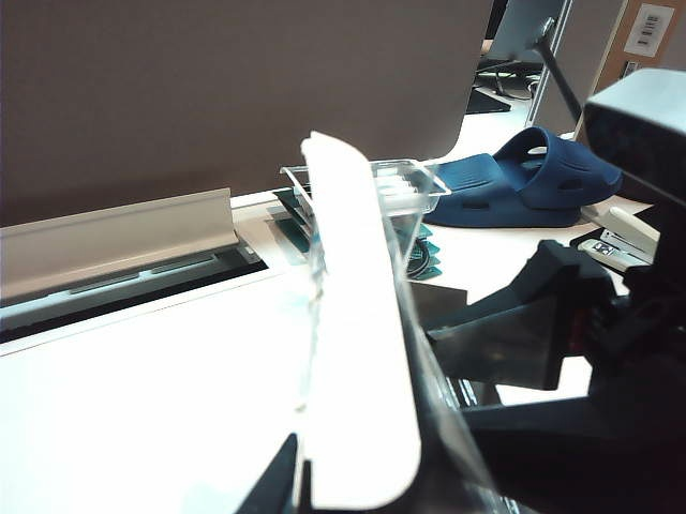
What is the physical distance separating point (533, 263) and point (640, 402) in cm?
8.0

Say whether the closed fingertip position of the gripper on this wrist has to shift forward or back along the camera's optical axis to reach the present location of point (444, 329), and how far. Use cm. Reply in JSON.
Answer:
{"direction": "forward", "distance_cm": 9.6}

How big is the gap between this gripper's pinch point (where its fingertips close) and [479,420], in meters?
0.069

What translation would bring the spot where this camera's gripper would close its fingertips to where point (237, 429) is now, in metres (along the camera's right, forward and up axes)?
(-0.076, 0.269, -0.090)

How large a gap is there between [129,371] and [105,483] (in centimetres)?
9.9

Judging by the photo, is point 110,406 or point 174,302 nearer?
point 110,406

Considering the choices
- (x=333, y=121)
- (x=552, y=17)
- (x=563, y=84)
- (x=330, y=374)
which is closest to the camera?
(x=330, y=374)

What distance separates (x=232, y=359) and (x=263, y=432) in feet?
0.263

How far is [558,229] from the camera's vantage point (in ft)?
2.249

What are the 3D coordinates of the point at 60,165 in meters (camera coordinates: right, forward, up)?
(-0.286, 0.480, 0.091)

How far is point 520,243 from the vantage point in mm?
643

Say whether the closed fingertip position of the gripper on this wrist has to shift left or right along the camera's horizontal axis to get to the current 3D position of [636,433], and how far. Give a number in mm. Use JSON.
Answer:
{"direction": "right", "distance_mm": 84}

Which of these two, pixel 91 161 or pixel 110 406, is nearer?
pixel 110 406

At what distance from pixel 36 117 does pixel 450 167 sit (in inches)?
19.20

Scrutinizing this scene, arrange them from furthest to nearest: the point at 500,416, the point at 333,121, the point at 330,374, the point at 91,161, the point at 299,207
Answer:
1. the point at 333,121
2. the point at 299,207
3. the point at 91,161
4. the point at 500,416
5. the point at 330,374

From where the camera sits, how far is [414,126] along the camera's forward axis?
2.399 feet

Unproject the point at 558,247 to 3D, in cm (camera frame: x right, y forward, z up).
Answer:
(8.7, 20.5, 0.4)

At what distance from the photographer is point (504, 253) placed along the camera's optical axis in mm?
620

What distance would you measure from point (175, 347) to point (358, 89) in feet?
1.316

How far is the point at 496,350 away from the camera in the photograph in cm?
19.6

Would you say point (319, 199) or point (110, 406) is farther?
point (110, 406)

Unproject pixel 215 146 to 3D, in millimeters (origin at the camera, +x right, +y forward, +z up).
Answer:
(-157, 564, 130)

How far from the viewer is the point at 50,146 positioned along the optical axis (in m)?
0.466

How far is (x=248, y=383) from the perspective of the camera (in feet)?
1.315

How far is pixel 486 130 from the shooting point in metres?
1.022

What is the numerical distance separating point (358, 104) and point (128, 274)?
0.358m

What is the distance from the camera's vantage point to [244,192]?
0.621m
